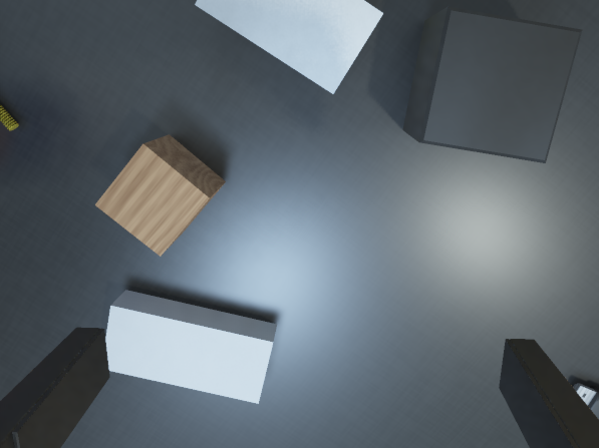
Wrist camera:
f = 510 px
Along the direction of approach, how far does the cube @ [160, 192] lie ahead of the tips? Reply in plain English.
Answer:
The axial distance from the jaws to the cube @ [160, 192] is 95mm.
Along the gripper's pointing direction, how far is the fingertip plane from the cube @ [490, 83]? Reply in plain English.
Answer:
Counting only the direction the gripper points, the cube @ [490, 83] is ahead of the jaw tips by 83mm.
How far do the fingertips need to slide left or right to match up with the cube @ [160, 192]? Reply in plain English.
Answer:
Seen from the wrist camera, the cube @ [160, 192] is offset from the fingertips by 62mm left.
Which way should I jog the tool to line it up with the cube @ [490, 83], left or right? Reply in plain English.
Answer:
To reach the cube @ [490, 83], the hand has to go right.
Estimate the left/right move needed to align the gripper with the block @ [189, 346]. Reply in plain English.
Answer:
For the fingers to line up with the block @ [189, 346], the hand should shift 59mm left.
